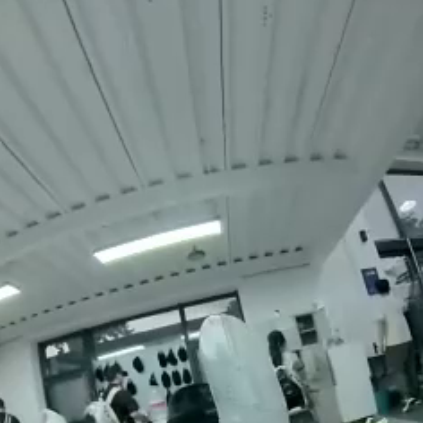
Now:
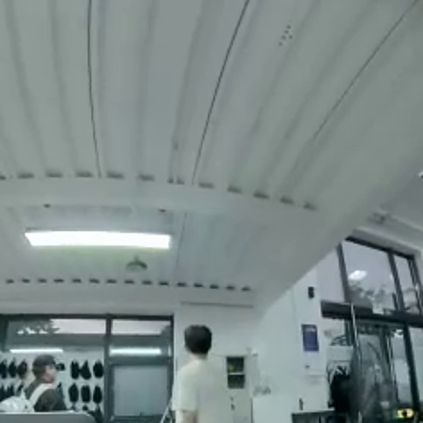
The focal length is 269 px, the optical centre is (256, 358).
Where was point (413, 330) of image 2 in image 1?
out of view
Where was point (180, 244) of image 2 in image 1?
[228, 225]
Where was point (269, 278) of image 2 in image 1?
[319, 233]
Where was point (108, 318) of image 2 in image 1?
[180, 307]
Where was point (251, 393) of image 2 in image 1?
[325, 346]
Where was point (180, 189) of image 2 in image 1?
[216, 176]
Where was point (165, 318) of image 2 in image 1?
[231, 294]
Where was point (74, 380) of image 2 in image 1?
[163, 368]
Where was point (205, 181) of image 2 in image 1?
[237, 163]
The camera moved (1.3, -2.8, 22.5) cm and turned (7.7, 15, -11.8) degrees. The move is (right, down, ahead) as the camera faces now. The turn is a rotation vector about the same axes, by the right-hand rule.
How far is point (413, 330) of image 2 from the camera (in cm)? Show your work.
Same point in image 1: out of view, so can't triangulate
Depth ≈ 569.1 cm
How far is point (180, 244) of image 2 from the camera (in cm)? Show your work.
Same point in image 1: (228, 225)
Lens distortion: too large to triangulate
Depth ≈ 268.9 cm
